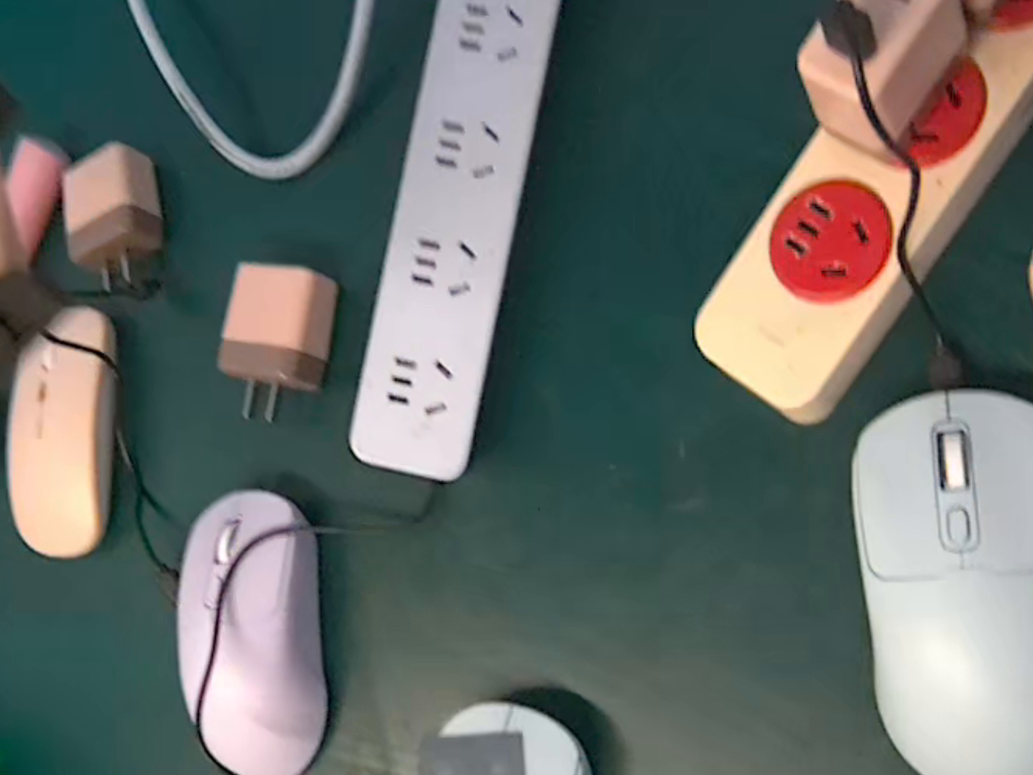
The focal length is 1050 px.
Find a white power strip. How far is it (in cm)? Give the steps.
Pixel: (434, 322)
Endpoints: (411, 139), (527, 162)
Apparent span = √((527 − 411)² + (162 − 139)²) = 118 px
Real span ≈ 4.5 cm
Depth = focal length × real span ÷ apparent span = 1050 × 4.5 ÷ 118 = 40.0 cm
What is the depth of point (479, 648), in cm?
40.0
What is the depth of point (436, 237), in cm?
39.2
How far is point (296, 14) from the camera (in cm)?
48.7
